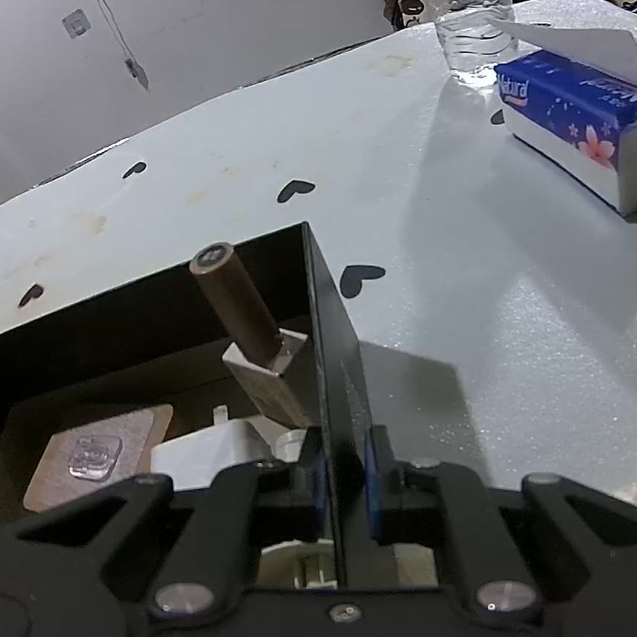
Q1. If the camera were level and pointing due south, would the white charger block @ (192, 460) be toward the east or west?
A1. east

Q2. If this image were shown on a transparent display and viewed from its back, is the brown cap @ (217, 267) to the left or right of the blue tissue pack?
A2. right

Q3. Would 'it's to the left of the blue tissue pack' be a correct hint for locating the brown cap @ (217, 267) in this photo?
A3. yes

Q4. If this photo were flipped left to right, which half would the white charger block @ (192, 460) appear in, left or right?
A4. right

